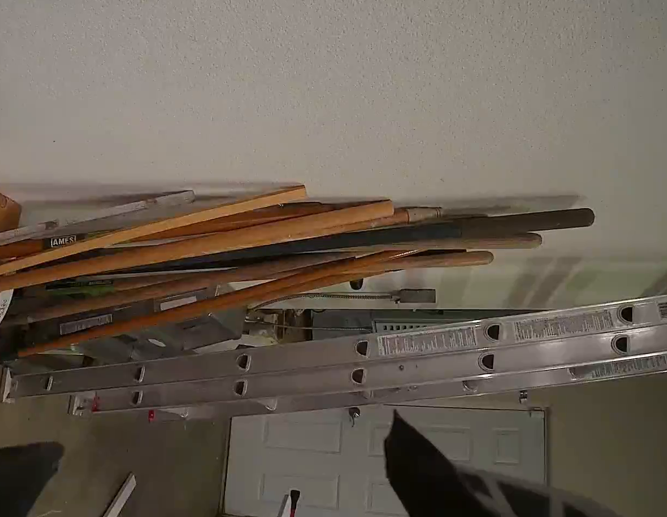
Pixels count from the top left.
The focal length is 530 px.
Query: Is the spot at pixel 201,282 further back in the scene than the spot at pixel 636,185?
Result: yes
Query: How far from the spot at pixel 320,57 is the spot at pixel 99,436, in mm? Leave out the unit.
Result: 2002
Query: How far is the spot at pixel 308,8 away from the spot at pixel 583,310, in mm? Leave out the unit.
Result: 1004
